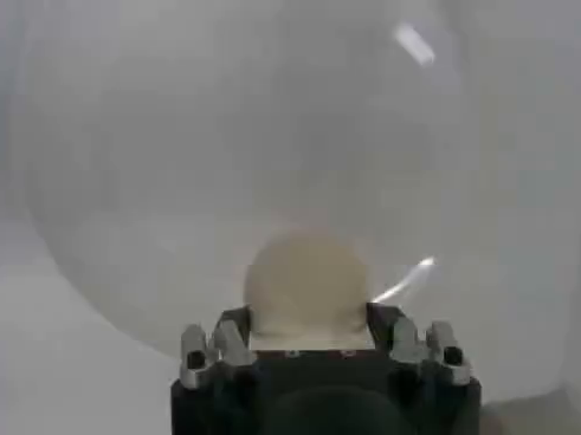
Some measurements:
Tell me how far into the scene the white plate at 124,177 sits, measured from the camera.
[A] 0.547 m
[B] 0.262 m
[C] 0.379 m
[B]
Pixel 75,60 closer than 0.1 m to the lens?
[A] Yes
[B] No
[B]
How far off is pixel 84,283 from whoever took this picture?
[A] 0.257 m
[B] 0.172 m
[A]
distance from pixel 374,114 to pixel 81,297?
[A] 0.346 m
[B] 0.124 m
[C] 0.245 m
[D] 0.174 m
[C]
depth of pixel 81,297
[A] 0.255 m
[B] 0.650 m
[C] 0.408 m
[A]
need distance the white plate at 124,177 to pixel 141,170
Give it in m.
0.012 m
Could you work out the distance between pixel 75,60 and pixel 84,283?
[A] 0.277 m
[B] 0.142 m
[B]
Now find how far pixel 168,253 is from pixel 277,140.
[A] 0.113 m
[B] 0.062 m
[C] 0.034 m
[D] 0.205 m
[A]
